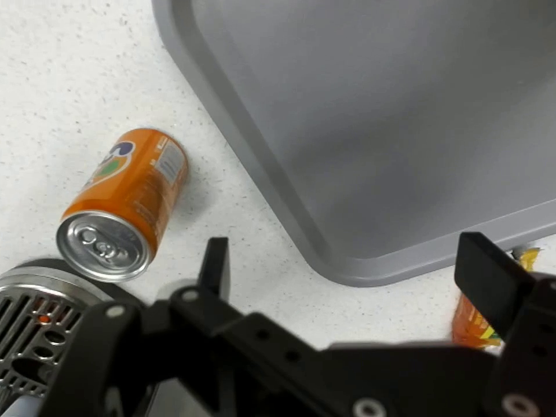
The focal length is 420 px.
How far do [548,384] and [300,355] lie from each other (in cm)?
4.3

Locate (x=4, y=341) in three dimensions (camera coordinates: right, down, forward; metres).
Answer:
(-0.259, 0.126, 0.394)

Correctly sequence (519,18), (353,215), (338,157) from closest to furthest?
(519,18)
(338,157)
(353,215)

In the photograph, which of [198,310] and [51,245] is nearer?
[198,310]

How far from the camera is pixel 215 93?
0.272 metres

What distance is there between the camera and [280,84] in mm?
282

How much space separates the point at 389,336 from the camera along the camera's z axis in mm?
438

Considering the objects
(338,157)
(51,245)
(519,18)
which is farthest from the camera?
(51,245)

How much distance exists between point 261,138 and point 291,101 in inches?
1.36

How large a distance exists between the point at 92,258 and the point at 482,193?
280 mm

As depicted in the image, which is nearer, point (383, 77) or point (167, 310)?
point (167, 310)

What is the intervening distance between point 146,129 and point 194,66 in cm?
6.6

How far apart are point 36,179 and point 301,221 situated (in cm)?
21.7

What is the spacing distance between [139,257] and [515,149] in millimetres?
265

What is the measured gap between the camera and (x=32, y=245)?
14.96 inches

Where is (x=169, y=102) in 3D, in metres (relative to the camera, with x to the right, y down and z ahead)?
(-0.076, -0.075, 0.294)

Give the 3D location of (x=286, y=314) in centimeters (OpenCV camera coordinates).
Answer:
(0.9, 10.5, 42.3)

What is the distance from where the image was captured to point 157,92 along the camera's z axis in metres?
0.290

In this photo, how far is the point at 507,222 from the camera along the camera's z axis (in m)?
0.338

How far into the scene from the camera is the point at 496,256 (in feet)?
0.455

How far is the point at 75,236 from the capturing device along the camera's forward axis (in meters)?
0.235

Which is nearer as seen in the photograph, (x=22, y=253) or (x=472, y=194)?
(x=472, y=194)

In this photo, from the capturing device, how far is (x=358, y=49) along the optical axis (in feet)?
0.876
